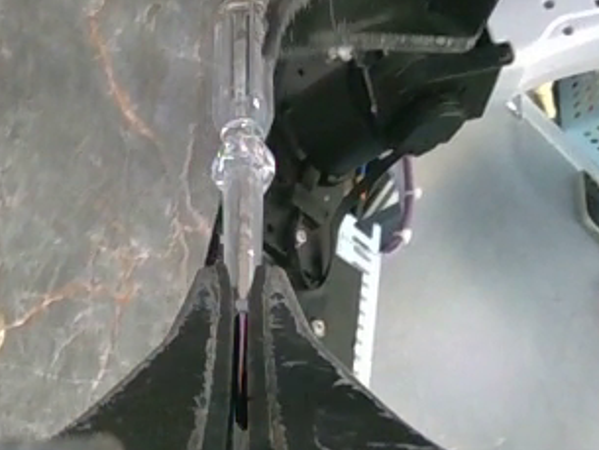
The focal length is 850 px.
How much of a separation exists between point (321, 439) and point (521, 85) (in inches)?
17.16

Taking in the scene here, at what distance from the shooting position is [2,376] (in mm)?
355

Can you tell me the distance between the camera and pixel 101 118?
450 millimetres

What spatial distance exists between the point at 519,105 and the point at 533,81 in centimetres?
39.1

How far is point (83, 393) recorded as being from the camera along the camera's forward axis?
38.1 cm

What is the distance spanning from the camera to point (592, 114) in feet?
2.889

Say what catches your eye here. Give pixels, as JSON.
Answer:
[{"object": "clear stick", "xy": [240, 124]}]

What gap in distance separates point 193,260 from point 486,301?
11.48 inches

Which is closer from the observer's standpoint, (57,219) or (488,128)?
(57,219)

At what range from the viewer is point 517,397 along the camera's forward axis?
2.118 ft

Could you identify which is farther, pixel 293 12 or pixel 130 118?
pixel 130 118

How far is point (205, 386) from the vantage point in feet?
0.299

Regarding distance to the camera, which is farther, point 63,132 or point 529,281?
point 529,281

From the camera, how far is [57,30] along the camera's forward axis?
1.476ft

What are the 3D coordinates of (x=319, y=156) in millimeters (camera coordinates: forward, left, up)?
(530, -11, 43)

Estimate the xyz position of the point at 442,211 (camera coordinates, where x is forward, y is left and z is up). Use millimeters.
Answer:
(677, -111, 12)

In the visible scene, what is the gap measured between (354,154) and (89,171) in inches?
6.68

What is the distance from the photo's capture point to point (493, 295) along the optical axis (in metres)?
0.683
